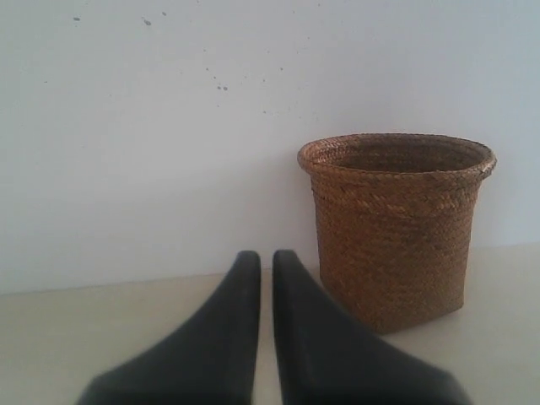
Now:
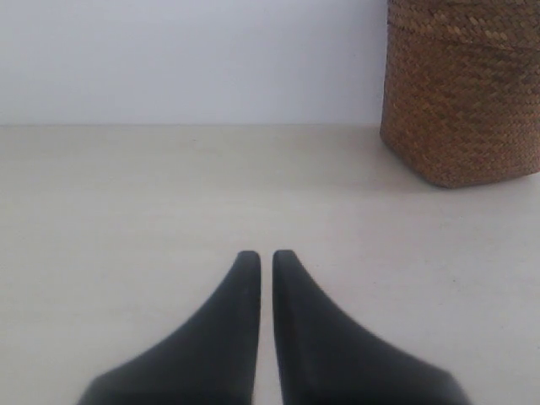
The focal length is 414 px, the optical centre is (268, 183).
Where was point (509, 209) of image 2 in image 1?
[439, 352]
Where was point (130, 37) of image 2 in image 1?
[82, 209]
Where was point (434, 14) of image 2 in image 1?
[345, 191]
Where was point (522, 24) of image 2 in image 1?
[414, 199]
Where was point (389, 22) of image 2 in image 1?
[313, 190]
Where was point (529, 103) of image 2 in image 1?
[435, 257]
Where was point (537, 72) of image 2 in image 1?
[435, 233]
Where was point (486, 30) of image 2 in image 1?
[387, 204]
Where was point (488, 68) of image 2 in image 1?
[396, 232]
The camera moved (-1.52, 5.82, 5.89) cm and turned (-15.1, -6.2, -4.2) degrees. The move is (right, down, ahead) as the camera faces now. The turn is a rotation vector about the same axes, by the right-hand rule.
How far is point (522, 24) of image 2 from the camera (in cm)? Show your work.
In image 1: (414, 199)
Lens distortion: small
Without the rotation = (414, 199) rotated by (15.1, 6.2, 4.2) degrees = (473, 100)
Shift in y = 100 - 24 = 76 px
Pixels from centre = 100 - 183 = -83 px
Depth = (focal length * move down - pixels from centre * move ahead) / shift = (414 * 5.82 - (-83) * 5.89) / 76 = (2409.48 - (-488.87)) / 76 = 2898.35 / 76 = 38.1 cm
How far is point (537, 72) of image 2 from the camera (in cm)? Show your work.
In image 1: (435, 233)
Lens distortion: small
Without the rotation = (435, 233) rotated by (15.1, 6.2, 4.2) degrees = (489, 137)
Shift in y = 137 - 72 = 65 px
Pixels from centre = 137 - 183 = -46 px
Depth = (focal length * move down - pixels from centre * move ahead) / shift = (414 * 5.82 - (-46) * 5.89) / 65 = (2409.48 - (-270.94)) / 65 = 2680.42 / 65 = 41.2 cm
